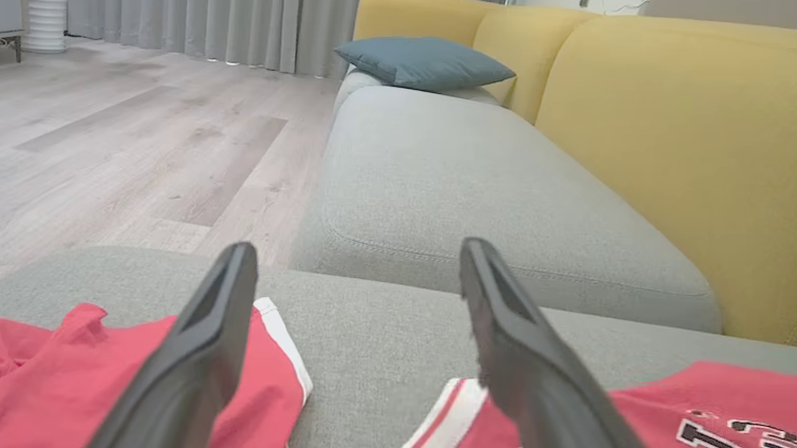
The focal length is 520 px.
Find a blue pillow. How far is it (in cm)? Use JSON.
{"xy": [427, 63], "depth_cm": 166.9}
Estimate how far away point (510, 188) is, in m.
0.788
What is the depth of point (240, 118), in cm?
231.1
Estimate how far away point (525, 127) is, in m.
1.366
